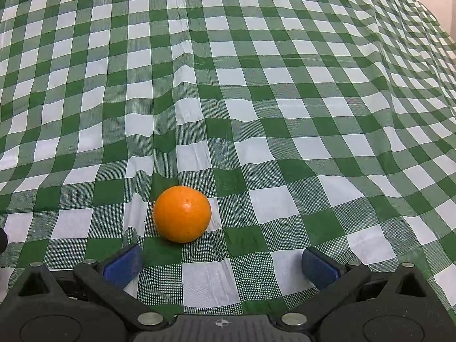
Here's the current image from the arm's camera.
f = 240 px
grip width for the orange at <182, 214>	3.9 centimetres.
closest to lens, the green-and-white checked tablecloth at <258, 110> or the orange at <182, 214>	The orange.
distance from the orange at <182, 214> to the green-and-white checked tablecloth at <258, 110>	16.6 centimetres.
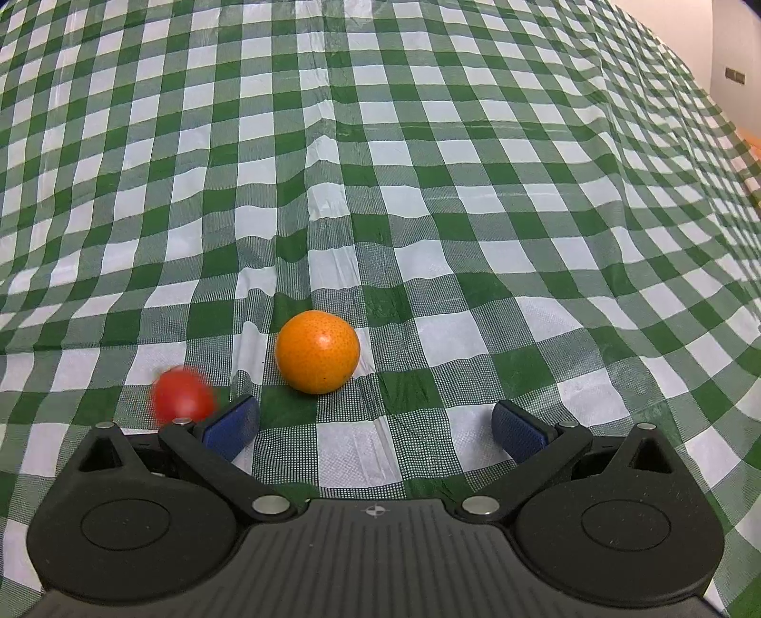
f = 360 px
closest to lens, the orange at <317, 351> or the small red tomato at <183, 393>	The small red tomato.
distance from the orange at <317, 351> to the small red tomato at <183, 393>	5.9 centimetres.
